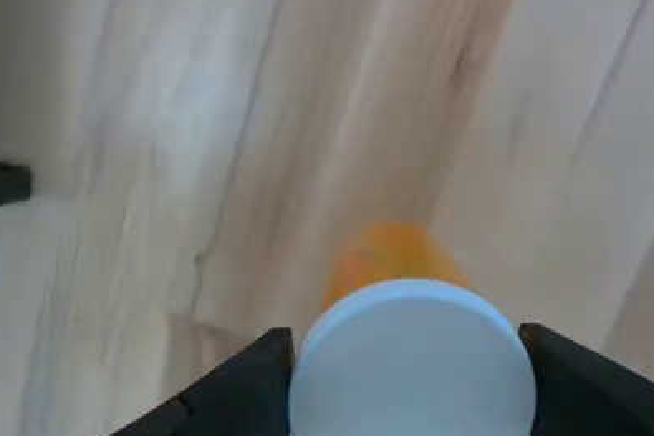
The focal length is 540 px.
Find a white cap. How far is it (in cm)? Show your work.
Position in the image: (411, 388)
Endpoints: (290, 394), (535, 394)
Apparent span = 535 - 290 = 245 px
Real span: about 4.3 cm
Depth = focal length * real span / apparent span = 540 * 4.3 / 245 = 9.5 cm
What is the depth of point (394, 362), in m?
0.091
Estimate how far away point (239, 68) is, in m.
0.189
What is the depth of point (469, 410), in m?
0.093
